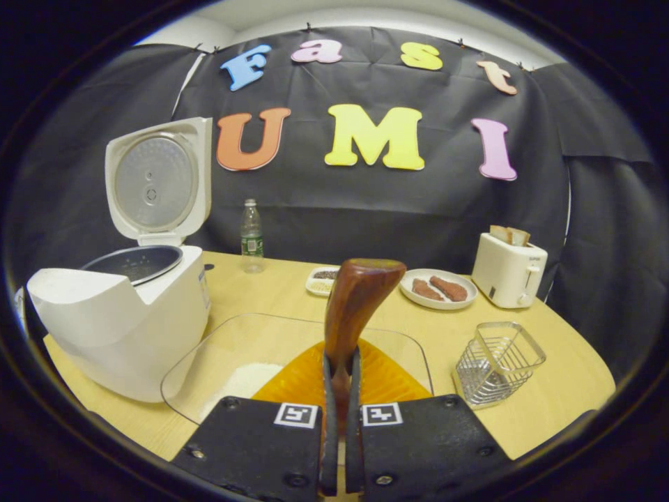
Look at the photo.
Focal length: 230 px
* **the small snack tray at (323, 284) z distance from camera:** 20.2 inches
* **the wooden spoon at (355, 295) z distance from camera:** 3.6 inches
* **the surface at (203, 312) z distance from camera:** 10.9 inches
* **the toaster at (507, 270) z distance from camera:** 15.0 inches
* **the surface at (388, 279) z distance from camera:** 3.6 inches
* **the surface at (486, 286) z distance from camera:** 18.4 inches
